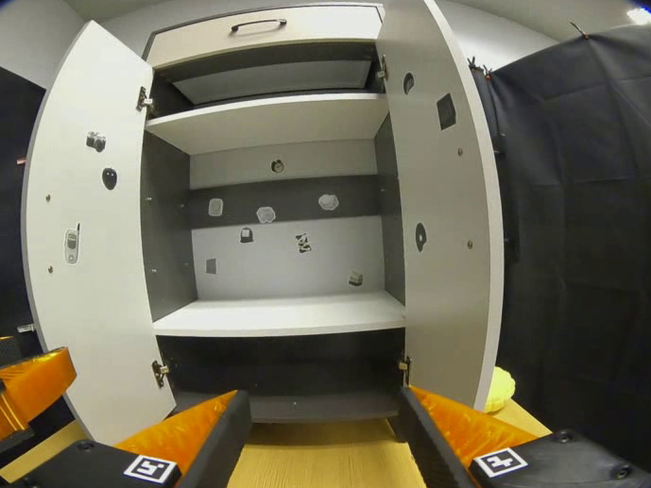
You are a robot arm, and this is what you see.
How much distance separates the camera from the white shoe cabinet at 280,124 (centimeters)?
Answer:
About 58.1 centimeters from the camera.
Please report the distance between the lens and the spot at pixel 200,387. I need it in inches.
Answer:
Roughly 22.7 inches.
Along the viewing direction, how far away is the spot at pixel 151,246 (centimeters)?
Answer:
Looks like 50.9 centimeters.
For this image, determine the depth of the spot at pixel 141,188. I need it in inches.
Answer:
Approximately 18.6 inches.
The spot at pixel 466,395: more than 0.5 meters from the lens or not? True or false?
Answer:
False.
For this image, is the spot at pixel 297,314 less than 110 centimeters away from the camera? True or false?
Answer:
True.
